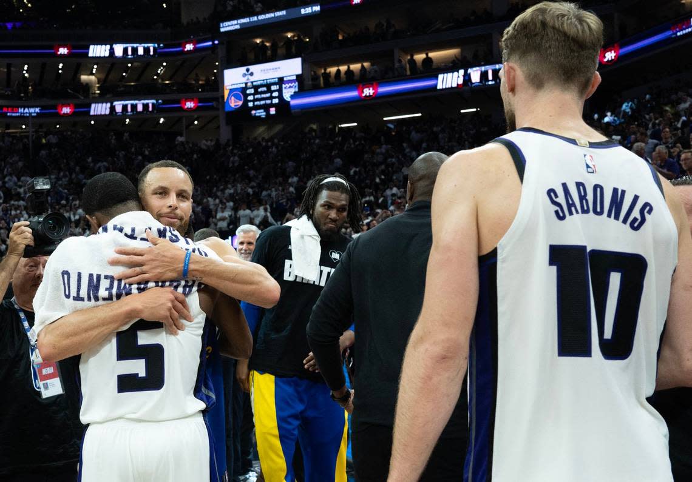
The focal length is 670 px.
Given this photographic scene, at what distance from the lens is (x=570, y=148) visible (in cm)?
158

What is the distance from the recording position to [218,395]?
4.11m

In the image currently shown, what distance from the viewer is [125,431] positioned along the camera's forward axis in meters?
2.35

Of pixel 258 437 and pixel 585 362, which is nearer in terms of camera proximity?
pixel 585 362

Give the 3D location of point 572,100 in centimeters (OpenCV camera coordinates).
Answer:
(57, -35, 168)

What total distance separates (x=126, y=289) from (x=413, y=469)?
137 centimetres

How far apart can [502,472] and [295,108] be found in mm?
28103

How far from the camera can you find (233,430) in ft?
17.6

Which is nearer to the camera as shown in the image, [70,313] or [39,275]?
[70,313]

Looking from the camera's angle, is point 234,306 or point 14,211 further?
point 14,211

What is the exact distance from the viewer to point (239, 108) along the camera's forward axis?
3055 centimetres

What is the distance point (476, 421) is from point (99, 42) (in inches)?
1489

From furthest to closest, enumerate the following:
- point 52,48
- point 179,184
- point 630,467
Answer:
1. point 52,48
2. point 179,184
3. point 630,467

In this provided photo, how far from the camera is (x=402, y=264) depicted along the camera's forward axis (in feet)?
8.68

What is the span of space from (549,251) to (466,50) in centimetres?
2848

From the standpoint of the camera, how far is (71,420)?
3363mm

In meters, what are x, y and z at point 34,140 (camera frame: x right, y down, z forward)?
(-14.80, -4.79, 31.77)

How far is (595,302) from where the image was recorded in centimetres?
153

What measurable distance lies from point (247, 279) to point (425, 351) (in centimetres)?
123

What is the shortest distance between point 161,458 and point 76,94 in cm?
3626

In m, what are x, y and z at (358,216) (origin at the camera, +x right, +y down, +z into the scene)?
(0.09, -0.17, 4.64)

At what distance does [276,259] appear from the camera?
162 inches

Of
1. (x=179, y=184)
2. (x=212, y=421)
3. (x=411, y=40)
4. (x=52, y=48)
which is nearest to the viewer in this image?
(x=179, y=184)
